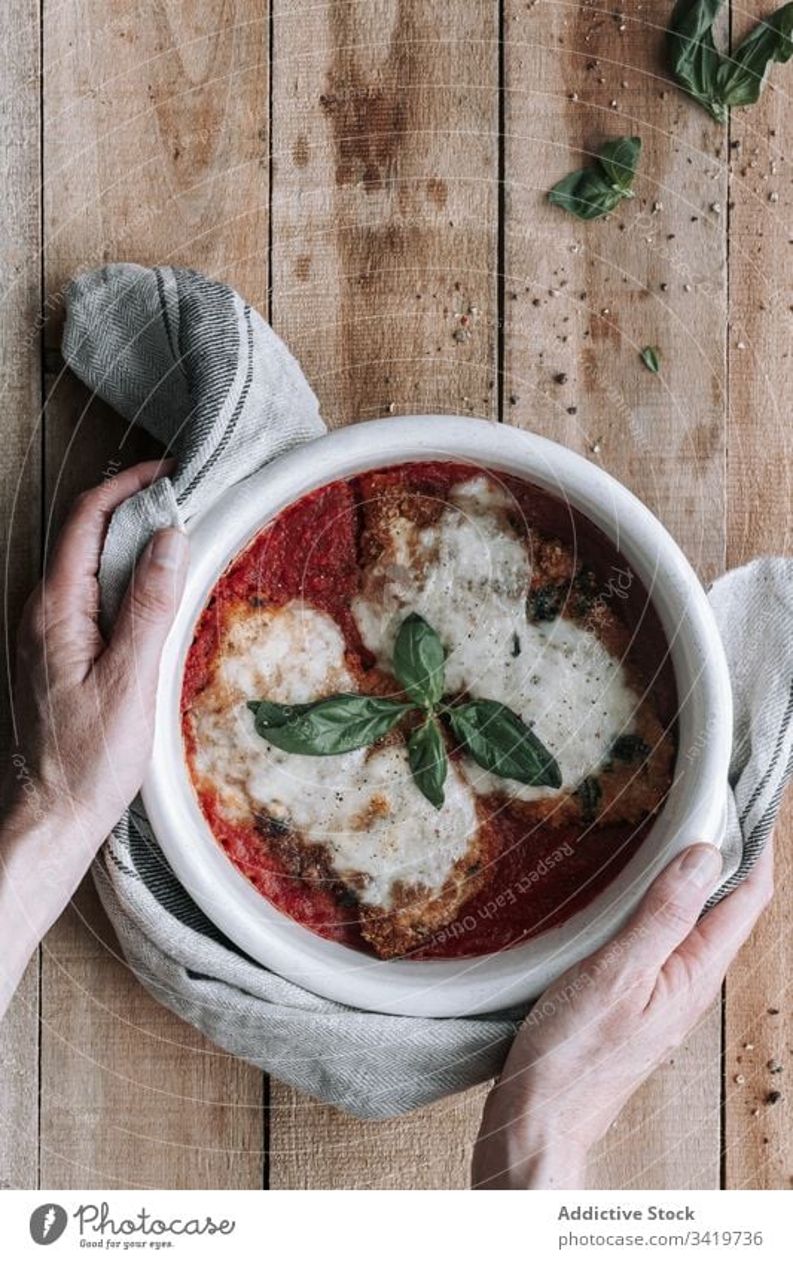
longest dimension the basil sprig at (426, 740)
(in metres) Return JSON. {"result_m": 0.129}
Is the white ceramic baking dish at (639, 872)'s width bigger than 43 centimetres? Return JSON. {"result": false}
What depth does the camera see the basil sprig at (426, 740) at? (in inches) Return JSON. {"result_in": 29.5}
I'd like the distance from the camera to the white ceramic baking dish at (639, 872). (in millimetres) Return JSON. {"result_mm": 730}
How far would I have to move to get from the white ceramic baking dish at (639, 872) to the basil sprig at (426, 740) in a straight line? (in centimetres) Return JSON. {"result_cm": 10.8}
